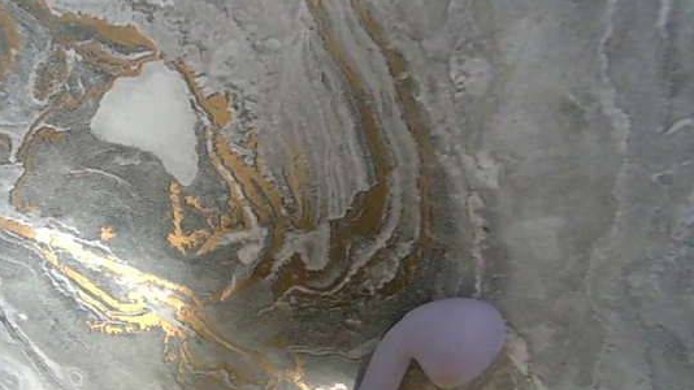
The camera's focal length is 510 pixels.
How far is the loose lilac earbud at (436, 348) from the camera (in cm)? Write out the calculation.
Real span ≈ 2.9 cm
Opposite edges: (356, 385), (502, 318)
Apparent span = √((502 − 356)² + (385 − 318)²) = 161 px
Distance from the camera = focal length × real span ÷ apparent span = 510 × 2.9 ÷ 161 = 9.2 cm
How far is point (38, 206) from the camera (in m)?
0.10
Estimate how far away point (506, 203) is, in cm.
8.4
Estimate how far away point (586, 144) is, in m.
0.08
